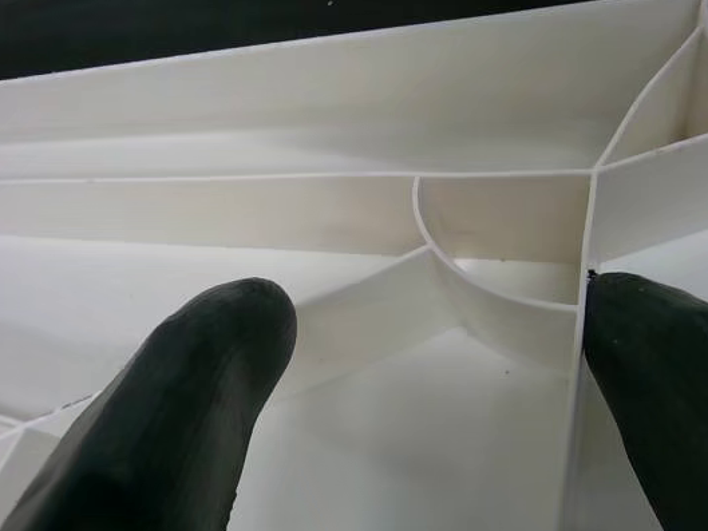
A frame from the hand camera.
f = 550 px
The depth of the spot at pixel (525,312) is 109 mm.
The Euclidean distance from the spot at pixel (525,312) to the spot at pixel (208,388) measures 66 mm.
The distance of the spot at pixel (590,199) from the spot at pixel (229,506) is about 88 mm.
